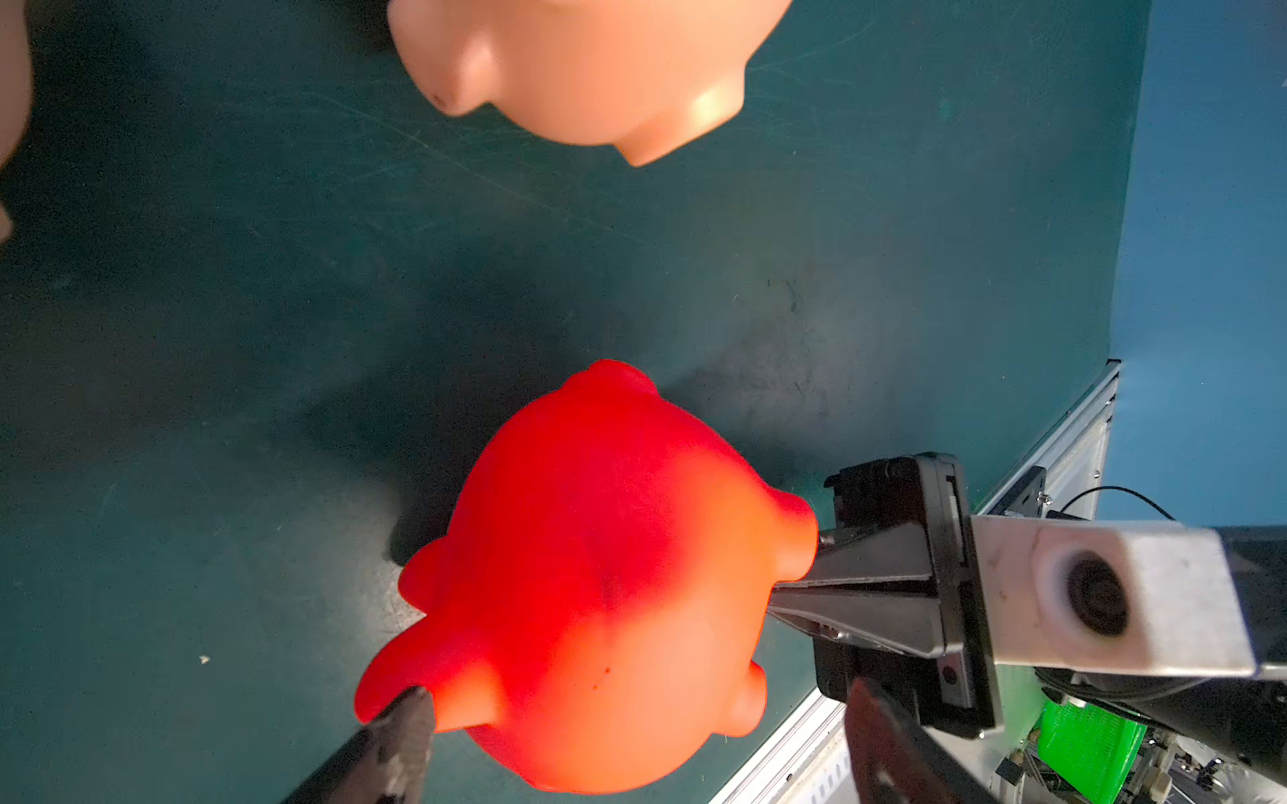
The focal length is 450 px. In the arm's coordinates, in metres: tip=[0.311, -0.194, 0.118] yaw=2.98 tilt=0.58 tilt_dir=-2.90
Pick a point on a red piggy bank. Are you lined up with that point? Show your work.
Red piggy bank: pixel (598, 578)
Spot straight below the gripper: (616, 643)
Gap right in the image ≈ -0.001 m
Gap up in the image ≈ 0.013 m
Image right, in the arm's axes = (cos(yaw), sin(yaw)) = (cos(2.98), sin(2.98)) = (-0.987, 0.161)
Image up, in the arm's axes = (-sin(yaw), cos(yaw)) = (-0.161, -0.987)
Move = gap right · image right + gap up · image up = -0.001 · (-0.987, 0.161) + 0.013 · (-0.161, -0.987) = (-0.001, -0.013) m
New position = tip + move = (0.311, -0.194) + (-0.001, -0.013) = (0.310, -0.207) m
Length of the move = √((-0.001)² + (-0.013)²) = 0.013 m
Lined up (within 0.02 m)? 0.013 < 0.02, so yes
